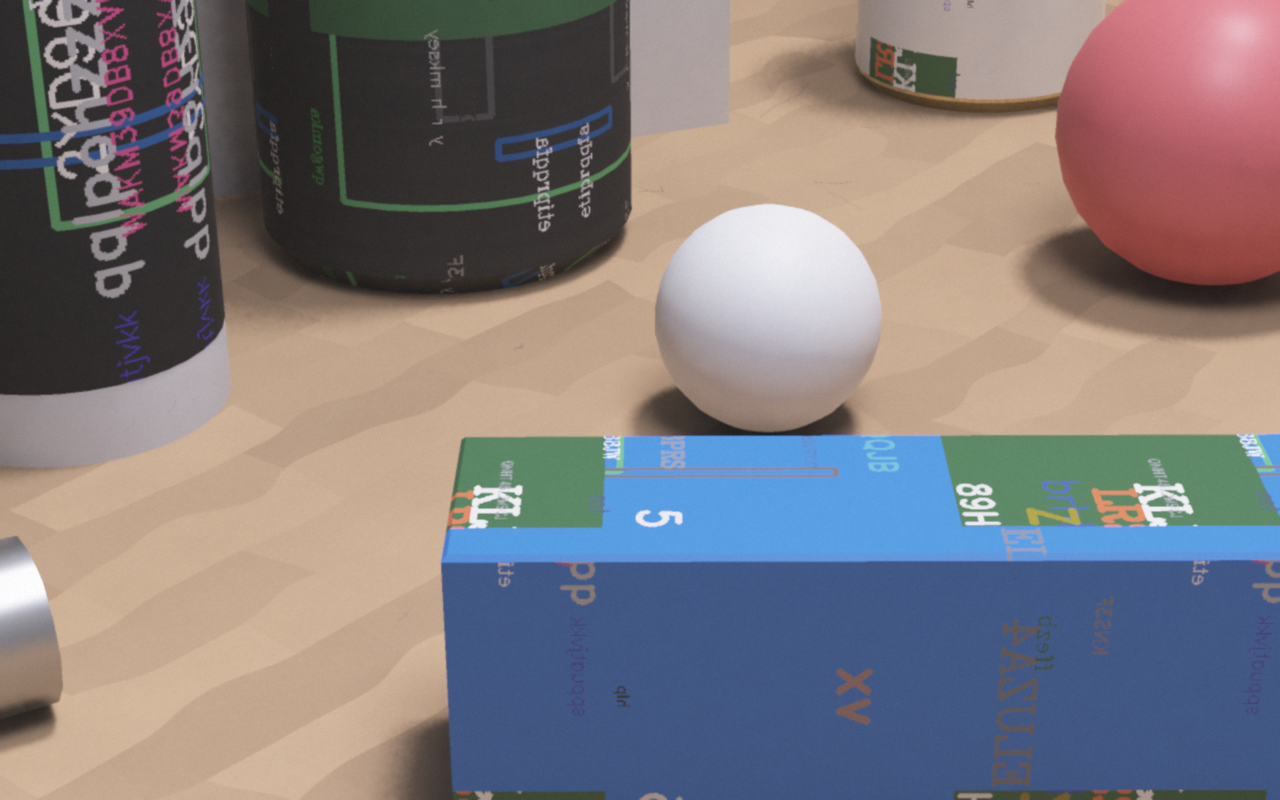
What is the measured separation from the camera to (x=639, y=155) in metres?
0.584

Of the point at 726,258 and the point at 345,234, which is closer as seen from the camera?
the point at 726,258

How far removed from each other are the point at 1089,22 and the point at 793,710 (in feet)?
1.104

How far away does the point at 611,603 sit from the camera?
31.1cm

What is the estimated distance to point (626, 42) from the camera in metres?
0.511

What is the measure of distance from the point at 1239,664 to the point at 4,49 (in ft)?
0.750

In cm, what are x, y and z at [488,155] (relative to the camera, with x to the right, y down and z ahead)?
(-3.2, -5.1, 48.8)

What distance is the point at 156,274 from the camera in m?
0.428

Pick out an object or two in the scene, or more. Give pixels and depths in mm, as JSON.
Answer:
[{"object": "ball", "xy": [768, 318], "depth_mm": 419}]

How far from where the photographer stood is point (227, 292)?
1.666ft

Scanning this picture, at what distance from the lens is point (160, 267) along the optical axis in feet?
1.407

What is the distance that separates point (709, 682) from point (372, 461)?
0.447 ft

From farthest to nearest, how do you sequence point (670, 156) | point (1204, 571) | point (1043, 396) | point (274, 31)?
point (670, 156), point (274, 31), point (1043, 396), point (1204, 571)

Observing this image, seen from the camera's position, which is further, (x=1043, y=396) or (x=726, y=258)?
(x=1043, y=396)

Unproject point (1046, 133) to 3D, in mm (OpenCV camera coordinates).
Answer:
(104, -68, 596)

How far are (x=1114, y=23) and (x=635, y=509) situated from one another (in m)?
0.216

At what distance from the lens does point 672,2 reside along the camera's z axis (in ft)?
1.917

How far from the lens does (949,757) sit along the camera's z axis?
12.65 inches
